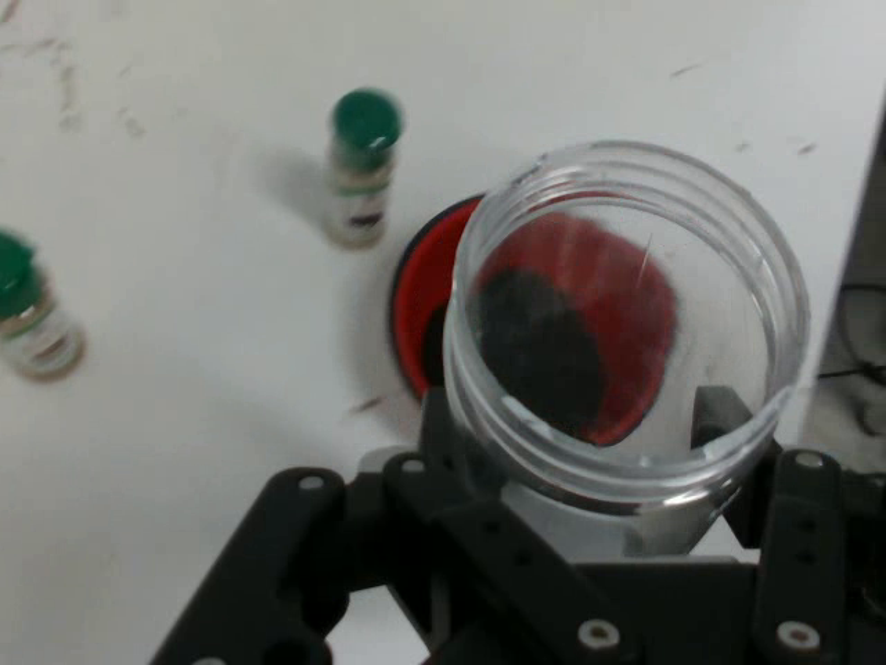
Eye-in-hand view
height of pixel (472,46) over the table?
approximately 0.0 cm
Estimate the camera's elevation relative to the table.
approximately 45.4 cm
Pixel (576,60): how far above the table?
approximately 0.0 cm
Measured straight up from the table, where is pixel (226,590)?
approximately 33.3 cm
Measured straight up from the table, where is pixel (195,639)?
approximately 34.1 cm
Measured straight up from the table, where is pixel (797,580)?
approximately 34.8 cm
